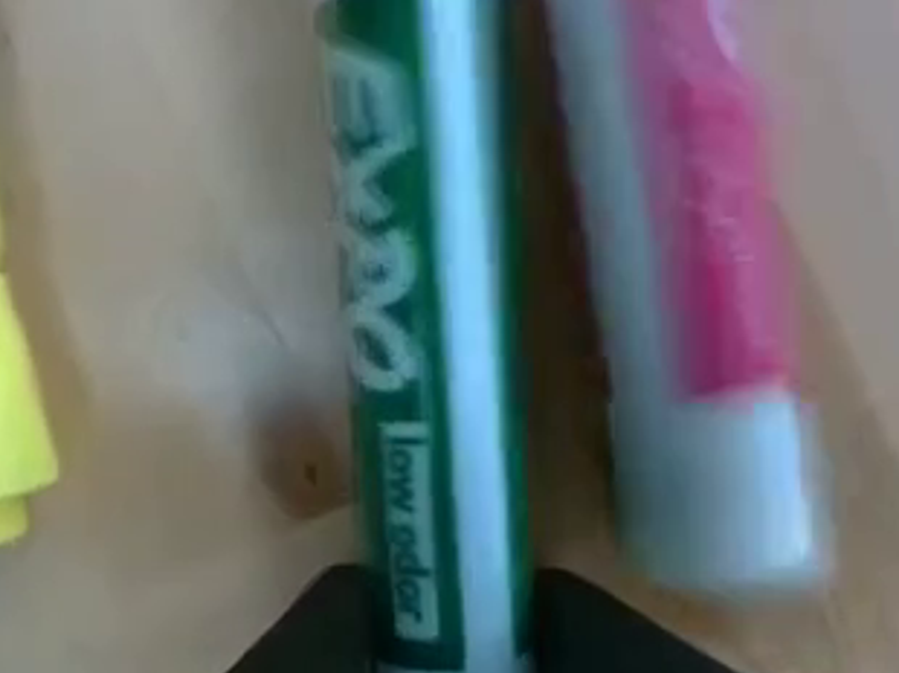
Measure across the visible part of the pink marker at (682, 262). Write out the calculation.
True size ≈ 1.6 cm
Opposite edges: (593, 275), (779, 249)
Size in the image = √((779 − 593)² + (275 − 249)²) = 188 px
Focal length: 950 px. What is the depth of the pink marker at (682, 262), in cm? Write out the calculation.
Distance from the camera = focal length × true size ÷ size in the image = 950 × 1.6 ÷ 188 = 8.1 cm
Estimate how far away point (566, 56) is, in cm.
8.1
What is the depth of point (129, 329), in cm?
10.2
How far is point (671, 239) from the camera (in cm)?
7.9
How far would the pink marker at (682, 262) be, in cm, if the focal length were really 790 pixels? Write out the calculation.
Distance from the camera = focal length × true size ÷ size in the image = 790 × 1.6 ÷ 188 = 6.7 cm
